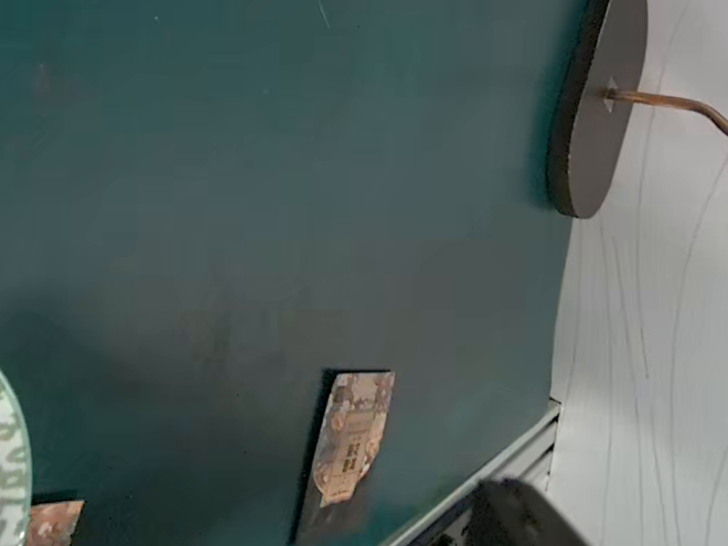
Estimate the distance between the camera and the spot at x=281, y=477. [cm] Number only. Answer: 40.4
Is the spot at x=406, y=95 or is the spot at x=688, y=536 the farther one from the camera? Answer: spot at x=688, y=536
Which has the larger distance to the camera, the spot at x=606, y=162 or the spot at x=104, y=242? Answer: spot at x=606, y=162
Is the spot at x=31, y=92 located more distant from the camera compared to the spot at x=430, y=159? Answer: Nope.
